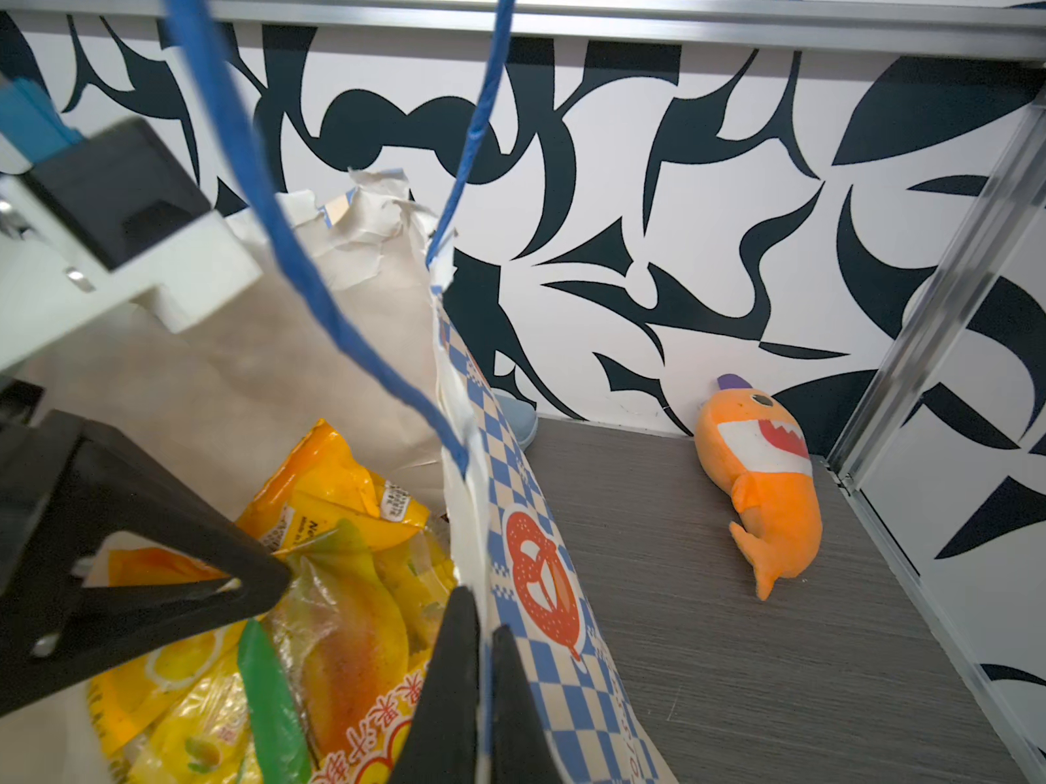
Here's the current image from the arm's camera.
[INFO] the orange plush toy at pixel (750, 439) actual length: 9.4 inches
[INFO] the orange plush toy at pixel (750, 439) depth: 17.9 inches
